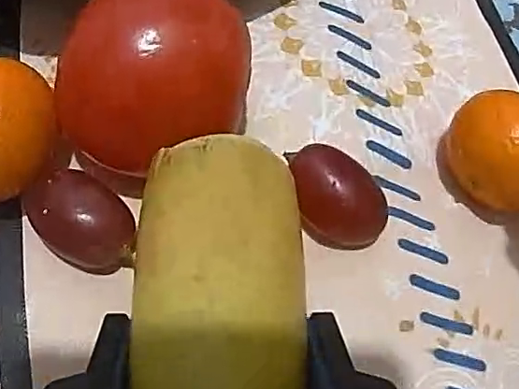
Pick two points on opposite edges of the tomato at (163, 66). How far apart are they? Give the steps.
True span ≈ 4.8 cm
Edge pixels: (61, 129), (241, 18)
Span in pixels = sqrt((241 - 61)^2 + (129 - 18)^2) = 211 px
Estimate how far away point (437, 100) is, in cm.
16.8
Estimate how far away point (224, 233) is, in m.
0.106
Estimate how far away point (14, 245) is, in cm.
13.4
